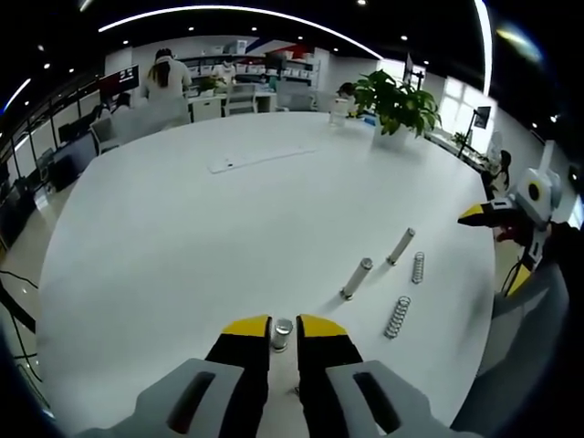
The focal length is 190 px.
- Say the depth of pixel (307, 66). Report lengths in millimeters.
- 4370mm
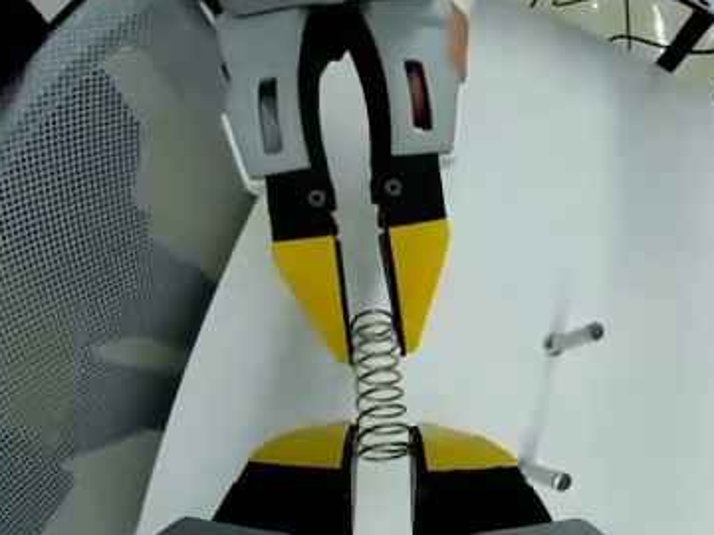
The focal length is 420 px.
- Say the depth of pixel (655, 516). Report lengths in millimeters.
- 229mm
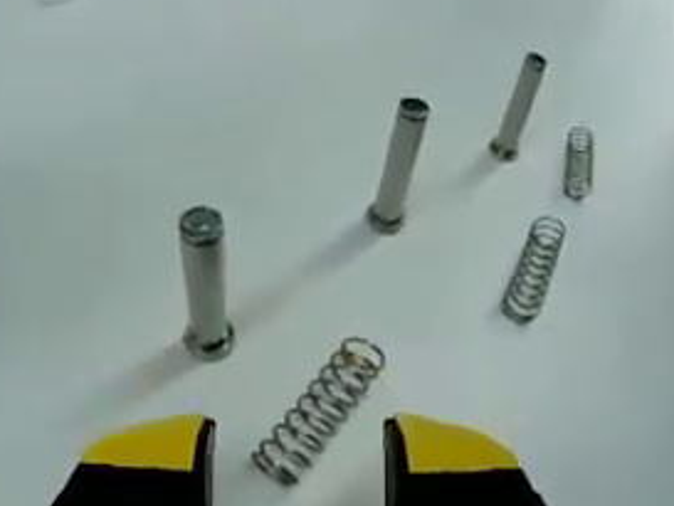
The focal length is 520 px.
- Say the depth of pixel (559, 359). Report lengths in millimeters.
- 184mm
